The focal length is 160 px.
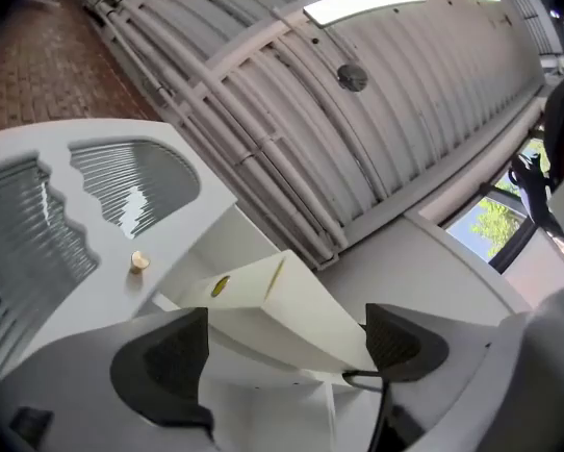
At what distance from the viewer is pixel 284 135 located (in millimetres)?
1295

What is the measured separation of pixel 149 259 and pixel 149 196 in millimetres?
120

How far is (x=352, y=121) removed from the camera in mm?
1195

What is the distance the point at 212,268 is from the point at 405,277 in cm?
121.3

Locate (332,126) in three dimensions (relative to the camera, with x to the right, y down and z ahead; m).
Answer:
(0.449, -0.905, 1.250)

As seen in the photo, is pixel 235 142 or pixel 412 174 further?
pixel 412 174

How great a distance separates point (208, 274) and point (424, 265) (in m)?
1.316

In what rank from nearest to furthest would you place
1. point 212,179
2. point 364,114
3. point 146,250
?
point 146,250
point 212,179
point 364,114

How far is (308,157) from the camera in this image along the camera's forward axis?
136.8cm

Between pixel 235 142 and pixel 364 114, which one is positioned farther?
pixel 364 114

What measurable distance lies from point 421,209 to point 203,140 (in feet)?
6.369

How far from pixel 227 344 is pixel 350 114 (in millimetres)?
1682

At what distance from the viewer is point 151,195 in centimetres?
21.6

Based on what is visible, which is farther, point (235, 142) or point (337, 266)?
point (337, 266)

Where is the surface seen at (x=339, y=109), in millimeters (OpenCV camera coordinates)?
(504, -1039, 1167)

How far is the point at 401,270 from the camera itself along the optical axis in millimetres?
980

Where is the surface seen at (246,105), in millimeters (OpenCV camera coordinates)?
(-331, -1082, 1207)

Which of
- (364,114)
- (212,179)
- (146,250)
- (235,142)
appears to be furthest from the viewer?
(364,114)

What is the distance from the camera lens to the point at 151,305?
15.0 centimetres

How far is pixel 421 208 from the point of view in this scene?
1.180 meters

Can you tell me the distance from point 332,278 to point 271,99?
175.0 centimetres

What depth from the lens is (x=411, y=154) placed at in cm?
126.4

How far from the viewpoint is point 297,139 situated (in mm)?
1302
